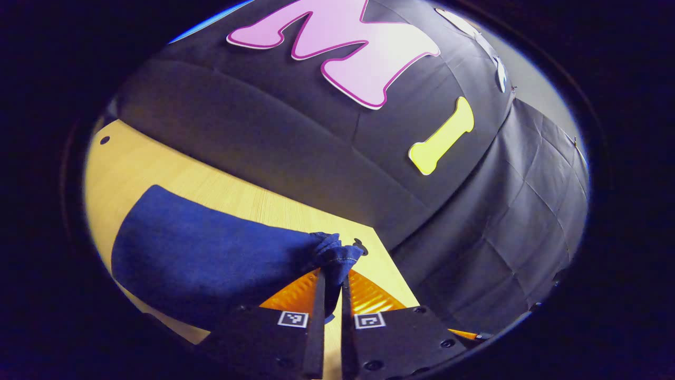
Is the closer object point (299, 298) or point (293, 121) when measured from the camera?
point (299, 298)

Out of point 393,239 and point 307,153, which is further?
point 393,239

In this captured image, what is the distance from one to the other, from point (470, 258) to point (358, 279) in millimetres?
729

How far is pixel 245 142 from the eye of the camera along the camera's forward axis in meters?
0.27

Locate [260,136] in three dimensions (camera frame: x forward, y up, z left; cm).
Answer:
(26.5, 11.6, 13.8)

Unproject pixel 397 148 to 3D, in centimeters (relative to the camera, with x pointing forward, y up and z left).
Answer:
(34.2, 11.3, -13.4)

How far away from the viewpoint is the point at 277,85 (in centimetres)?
20.1

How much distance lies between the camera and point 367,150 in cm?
33.2

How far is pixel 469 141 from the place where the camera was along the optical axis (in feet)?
1.32

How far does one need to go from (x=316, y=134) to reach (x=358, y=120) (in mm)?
83

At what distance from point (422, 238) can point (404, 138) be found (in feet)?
1.93

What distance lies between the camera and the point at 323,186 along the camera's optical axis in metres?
0.39

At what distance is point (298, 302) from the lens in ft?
0.26

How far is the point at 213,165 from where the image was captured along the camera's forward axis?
0.954 ft

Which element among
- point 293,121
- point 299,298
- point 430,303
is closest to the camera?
point 299,298

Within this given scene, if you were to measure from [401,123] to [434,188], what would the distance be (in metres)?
0.32

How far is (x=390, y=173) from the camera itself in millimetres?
395

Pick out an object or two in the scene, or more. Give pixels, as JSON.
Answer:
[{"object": "bunched cuffs", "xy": [335, 253]}]
